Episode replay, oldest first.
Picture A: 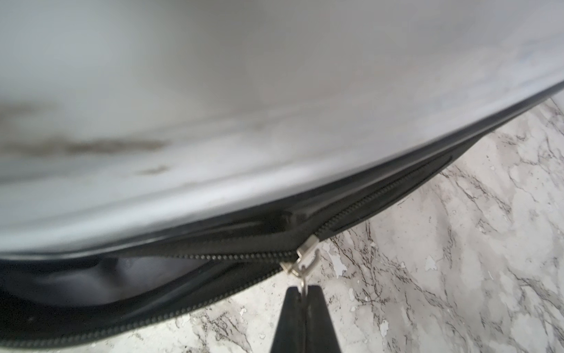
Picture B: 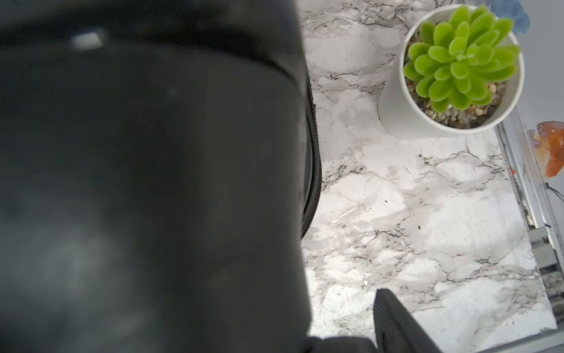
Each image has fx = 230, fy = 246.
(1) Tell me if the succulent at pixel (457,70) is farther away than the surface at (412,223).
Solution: No.
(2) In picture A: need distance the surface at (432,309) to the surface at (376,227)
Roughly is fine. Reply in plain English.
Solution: Estimated: 10 centimeters.
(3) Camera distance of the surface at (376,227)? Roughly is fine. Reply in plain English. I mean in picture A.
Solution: 24 centimeters or so.
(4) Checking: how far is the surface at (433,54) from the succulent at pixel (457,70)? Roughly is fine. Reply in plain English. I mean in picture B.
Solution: approx 2 centimeters
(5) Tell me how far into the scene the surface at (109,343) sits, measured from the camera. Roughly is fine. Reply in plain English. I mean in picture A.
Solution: Around 19 centimeters.
